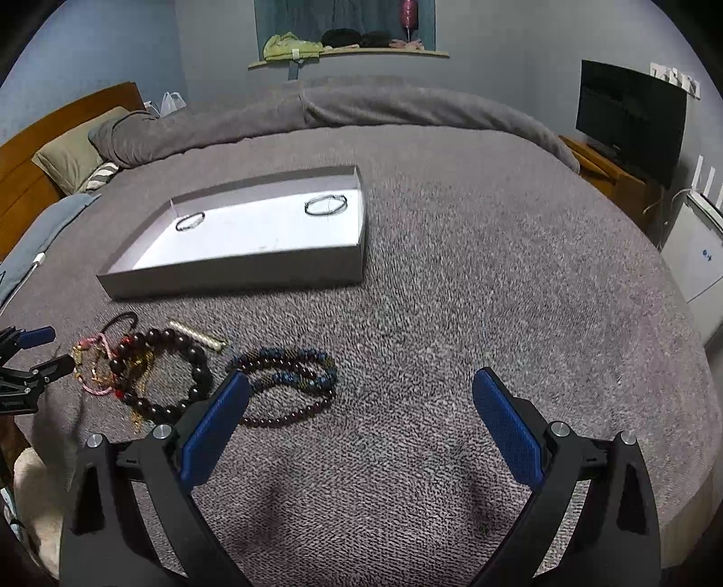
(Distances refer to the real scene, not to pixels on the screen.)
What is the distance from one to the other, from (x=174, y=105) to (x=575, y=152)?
2655 mm

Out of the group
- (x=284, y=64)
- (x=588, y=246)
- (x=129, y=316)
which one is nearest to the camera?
(x=129, y=316)

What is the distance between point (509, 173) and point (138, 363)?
0.55 meters

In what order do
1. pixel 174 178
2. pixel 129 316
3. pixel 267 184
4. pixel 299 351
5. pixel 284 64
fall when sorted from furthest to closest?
pixel 284 64 > pixel 174 178 > pixel 267 184 > pixel 129 316 > pixel 299 351

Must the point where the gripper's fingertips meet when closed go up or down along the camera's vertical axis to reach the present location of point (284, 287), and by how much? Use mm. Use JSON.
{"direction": "up", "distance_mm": 43}

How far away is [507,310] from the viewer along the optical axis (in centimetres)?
18.9

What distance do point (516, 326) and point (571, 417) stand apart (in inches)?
3.24

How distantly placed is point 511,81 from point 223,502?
2812 millimetres

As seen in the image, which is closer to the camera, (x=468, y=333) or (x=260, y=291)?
(x=468, y=333)

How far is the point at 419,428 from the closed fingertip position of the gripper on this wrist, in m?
0.06

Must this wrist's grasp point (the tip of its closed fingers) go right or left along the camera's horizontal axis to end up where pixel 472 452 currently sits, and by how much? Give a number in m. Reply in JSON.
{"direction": "right", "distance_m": 0.067}

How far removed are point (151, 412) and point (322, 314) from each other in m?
0.15

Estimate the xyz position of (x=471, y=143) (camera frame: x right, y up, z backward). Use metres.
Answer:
(0.253, 0.340, -0.515)

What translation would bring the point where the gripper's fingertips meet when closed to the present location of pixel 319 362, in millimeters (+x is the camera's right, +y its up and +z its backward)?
(-26, -7, -48)

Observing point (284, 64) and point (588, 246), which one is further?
point (284, 64)

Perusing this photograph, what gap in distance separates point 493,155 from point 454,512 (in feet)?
1.88

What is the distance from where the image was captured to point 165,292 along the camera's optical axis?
0.22 m

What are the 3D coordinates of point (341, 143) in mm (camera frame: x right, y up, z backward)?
(-35, 327, -534)

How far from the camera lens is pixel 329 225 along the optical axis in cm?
28.2

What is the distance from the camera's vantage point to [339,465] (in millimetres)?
139

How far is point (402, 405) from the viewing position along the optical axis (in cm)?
15.8

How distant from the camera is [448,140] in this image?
1.741 ft

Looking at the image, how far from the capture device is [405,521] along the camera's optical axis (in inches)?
4.51

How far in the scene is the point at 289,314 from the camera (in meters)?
0.20

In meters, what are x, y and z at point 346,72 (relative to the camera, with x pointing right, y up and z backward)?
(-0.095, 1.800, -1.700)

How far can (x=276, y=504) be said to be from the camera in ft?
0.40

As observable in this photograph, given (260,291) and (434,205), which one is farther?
(434,205)
